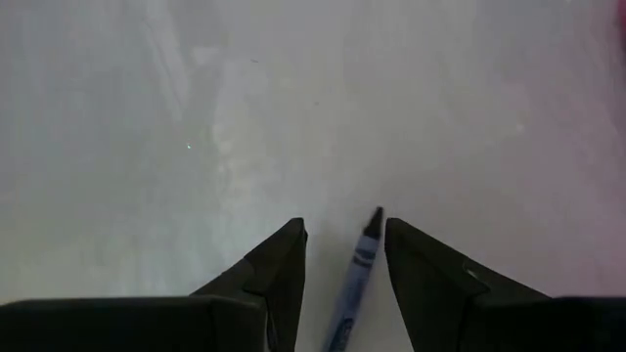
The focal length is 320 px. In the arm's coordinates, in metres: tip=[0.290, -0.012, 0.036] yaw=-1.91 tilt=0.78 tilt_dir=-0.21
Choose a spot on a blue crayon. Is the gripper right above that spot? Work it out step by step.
Blue crayon: pixel (358, 268)
Spot straight below the gripper: (348, 250)
Offset right in the image: about 0.004 m
Offset up in the image: about -0.008 m
Image right, in the arm's axes = (cos(yaw), sin(yaw)) = (cos(-1.91), sin(-1.91)) = (-0.333, -0.943)
Image up, in the arm's axes = (-sin(yaw), cos(yaw)) = (0.943, -0.333)
Move = offset right * image right + offset up * image up = 0.004 * (-0.333, -0.943) + (-0.008) * (0.943, -0.333) = (-0.009, -0.001) m
Target = tip + move = (0.290, -0.012) + (-0.009, -0.001) = (0.281, -0.013) m
Distance to move = sqrt((-0.009)^2 + (-0.001)^2) = 0.009 m
Lined up (within 0.02 m)? 0.009 < 0.02, so yes
